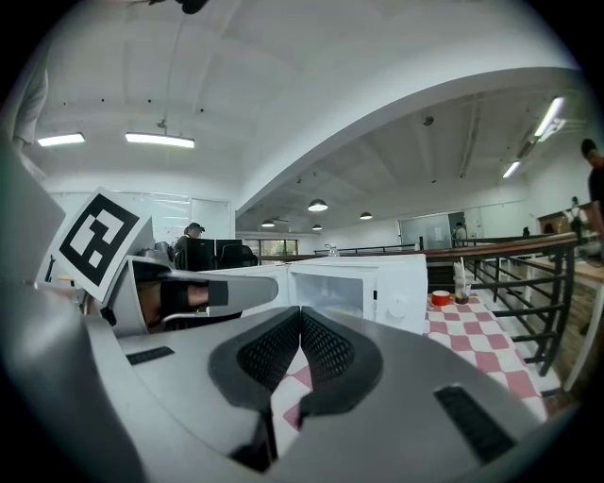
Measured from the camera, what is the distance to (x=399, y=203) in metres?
4.308

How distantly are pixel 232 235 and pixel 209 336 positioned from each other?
11.953ft

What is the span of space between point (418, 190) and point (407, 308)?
212.20 inches

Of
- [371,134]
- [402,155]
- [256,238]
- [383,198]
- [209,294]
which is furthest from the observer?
[256,238]

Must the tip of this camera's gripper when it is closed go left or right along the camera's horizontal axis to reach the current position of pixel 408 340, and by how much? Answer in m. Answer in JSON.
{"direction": "right", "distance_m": 0.060}

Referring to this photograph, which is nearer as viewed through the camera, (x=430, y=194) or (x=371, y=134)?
(x=371, y=134)

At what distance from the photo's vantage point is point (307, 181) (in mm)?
3927

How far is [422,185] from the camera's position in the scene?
3.683 meters

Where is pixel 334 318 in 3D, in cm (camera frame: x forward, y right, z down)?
(8.5, 2.0, 5.1)

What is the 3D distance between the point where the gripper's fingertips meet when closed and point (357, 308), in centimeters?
48.0

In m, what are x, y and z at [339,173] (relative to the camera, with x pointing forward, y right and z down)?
(3.610, 0.976, -1.837)

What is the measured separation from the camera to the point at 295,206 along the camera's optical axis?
5.367 meters

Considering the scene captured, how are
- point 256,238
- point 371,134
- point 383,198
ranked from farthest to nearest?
point 256,238
point 383,198
point 371,134

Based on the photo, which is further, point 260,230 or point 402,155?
point 260,230

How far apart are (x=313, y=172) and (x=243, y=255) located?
2990mm

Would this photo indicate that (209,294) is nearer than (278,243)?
Yes

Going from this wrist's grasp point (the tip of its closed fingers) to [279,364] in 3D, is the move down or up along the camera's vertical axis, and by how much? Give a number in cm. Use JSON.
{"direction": "down", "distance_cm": 2.9}

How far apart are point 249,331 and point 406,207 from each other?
18.187ft

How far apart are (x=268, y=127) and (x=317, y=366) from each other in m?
3.178

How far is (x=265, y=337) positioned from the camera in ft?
0.223

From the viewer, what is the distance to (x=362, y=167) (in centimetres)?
334.4

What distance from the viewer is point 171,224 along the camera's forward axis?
2.435 meters

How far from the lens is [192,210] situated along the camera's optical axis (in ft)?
8.948

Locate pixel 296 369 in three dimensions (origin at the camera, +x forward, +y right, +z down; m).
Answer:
(0.289, -0.017, 0.329)

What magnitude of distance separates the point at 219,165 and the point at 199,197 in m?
0.975

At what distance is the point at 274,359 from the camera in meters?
0.072

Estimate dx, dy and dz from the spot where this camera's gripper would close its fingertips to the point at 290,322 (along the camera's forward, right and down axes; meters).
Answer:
(-0.018, -0.002, 0.003)
